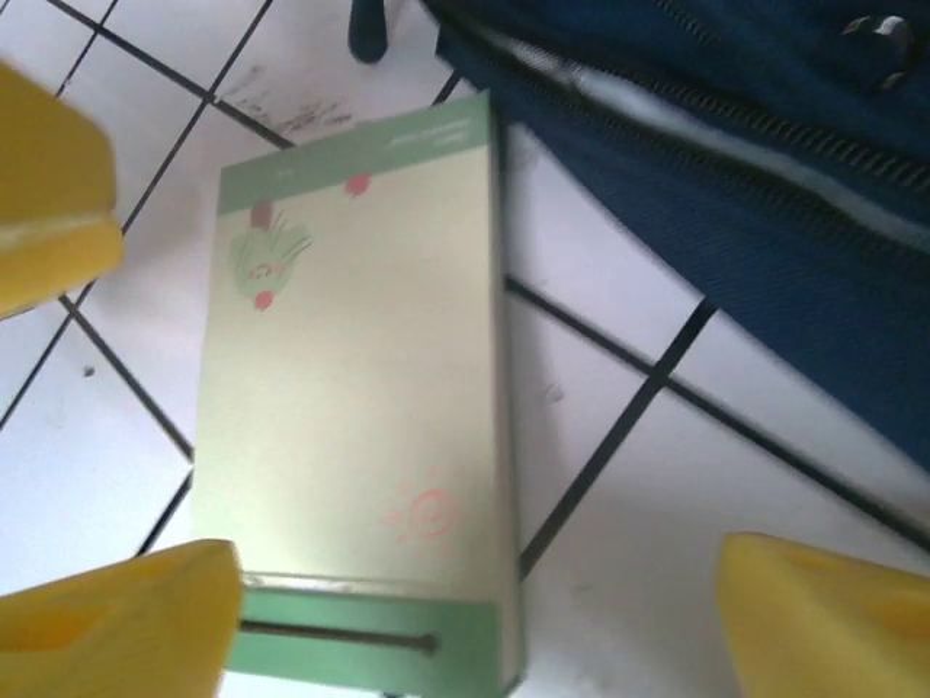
Sweeping your eyes across from the left edge, would the white tiles at x=698, y=479 be seen before or after the midpoint?
After
Which direction would be a mistaken instruction for sliding from the white tiles at x=698, y=479 over to the green notebook in this image, right or left?
Right
